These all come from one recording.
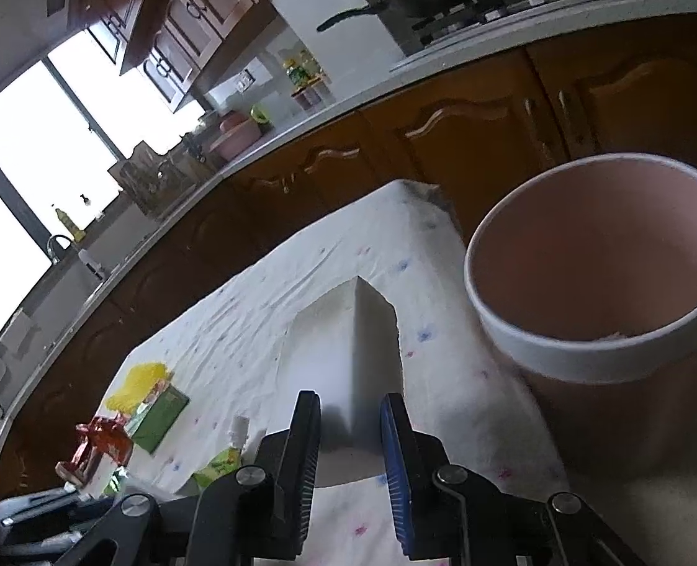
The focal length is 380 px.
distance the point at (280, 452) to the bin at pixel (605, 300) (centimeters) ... 36
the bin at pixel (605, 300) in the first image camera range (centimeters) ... 32
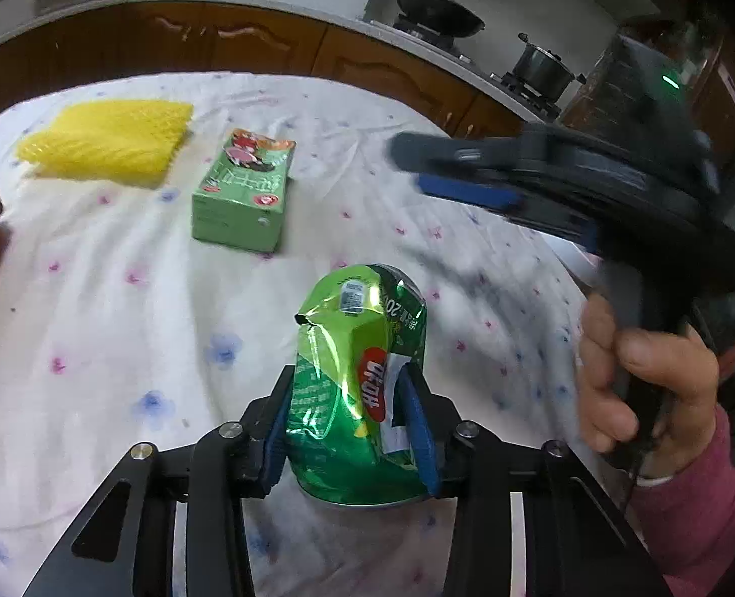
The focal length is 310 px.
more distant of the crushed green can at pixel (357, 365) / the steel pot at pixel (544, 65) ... steel pot
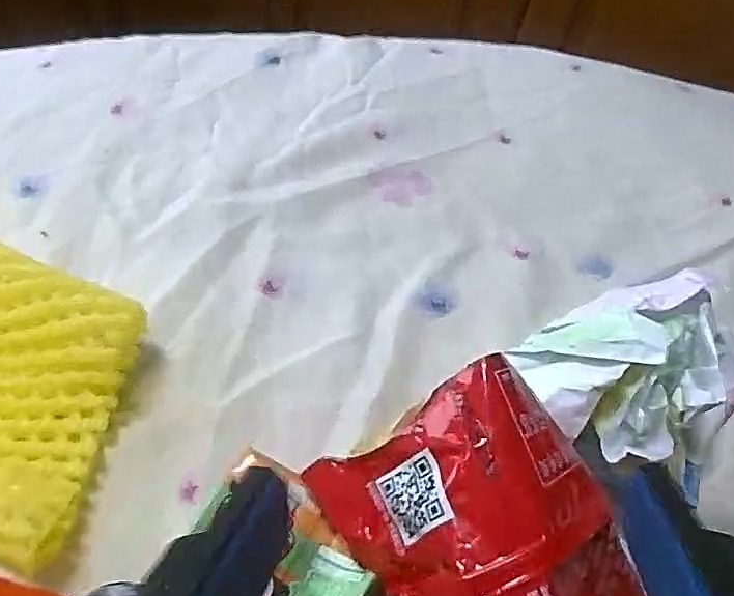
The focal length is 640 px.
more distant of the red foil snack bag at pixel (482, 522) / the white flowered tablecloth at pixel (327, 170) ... white flowered tablecloth
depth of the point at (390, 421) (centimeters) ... 20
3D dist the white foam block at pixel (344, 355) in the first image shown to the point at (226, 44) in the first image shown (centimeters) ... 172
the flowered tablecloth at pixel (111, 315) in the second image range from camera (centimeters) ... 11
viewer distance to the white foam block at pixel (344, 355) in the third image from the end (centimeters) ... 13
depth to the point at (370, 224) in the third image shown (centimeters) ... 25
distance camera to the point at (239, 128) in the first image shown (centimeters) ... 189
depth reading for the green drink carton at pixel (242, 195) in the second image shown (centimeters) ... 15
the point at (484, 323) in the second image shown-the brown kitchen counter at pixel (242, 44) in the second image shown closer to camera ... point at (484, 323) in the second image shown
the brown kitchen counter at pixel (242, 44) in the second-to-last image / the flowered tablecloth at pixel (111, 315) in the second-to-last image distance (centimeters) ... 100
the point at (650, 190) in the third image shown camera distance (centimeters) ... 29
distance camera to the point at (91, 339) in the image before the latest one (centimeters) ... 10
